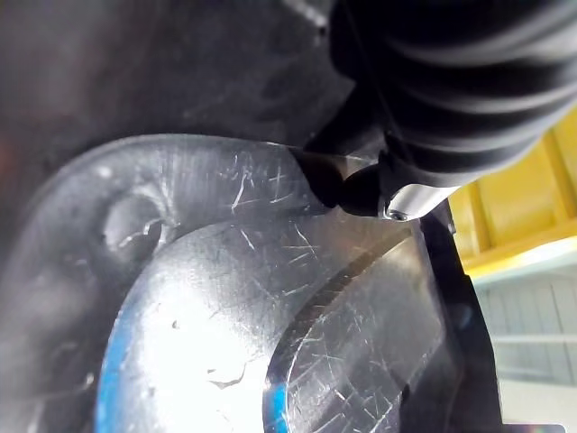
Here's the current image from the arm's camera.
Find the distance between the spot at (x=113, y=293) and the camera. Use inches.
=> 2.6 inches
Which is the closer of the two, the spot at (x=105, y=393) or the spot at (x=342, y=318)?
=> The spot at (x=105, y=393)
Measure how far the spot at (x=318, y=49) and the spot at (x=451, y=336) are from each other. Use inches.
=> 8.0 inches
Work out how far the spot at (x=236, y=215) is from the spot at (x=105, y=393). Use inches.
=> 2.1 inches
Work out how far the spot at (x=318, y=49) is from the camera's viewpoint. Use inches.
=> 2.7 inches
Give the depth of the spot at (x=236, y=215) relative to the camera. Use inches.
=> 3.3 inches
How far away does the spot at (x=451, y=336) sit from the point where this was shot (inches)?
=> 7.6 inches
